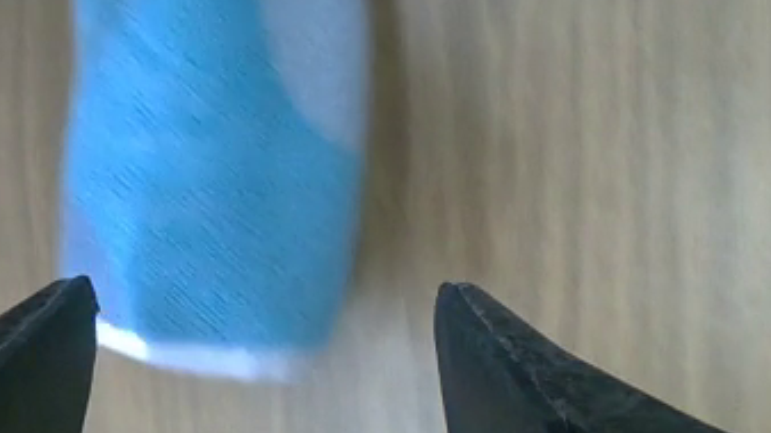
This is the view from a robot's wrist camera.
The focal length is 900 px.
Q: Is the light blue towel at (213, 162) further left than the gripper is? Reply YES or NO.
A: YES
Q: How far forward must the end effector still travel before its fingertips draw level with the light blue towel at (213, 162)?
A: approx. 3.0 centimetres
